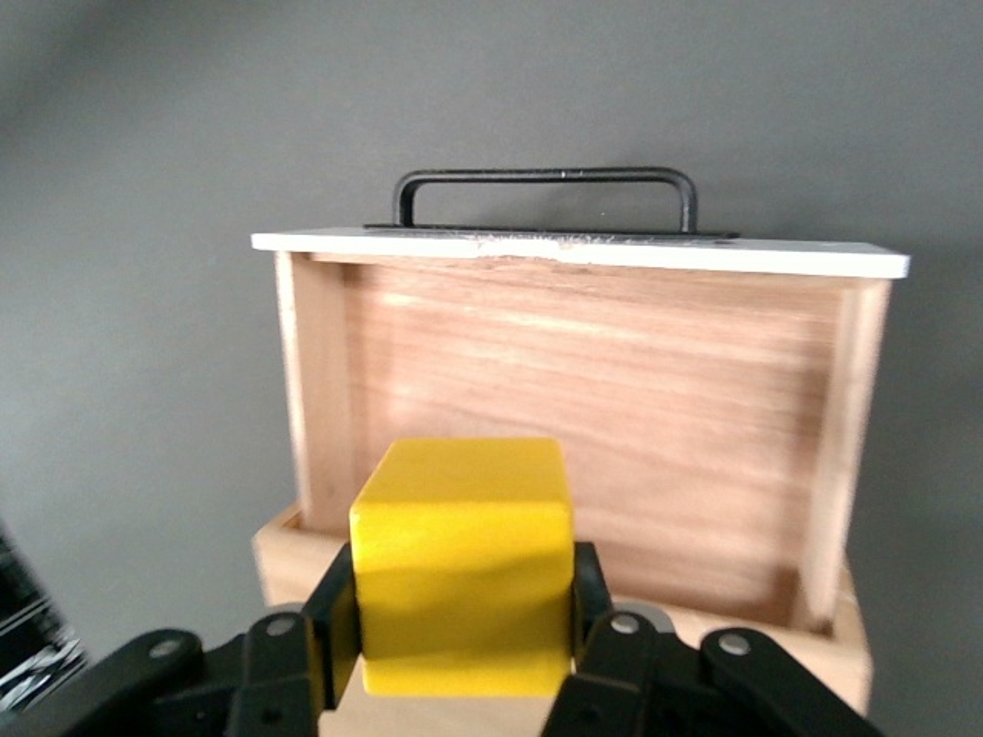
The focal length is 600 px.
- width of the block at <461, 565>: 5.0 cm
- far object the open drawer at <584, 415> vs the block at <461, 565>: The open drawer
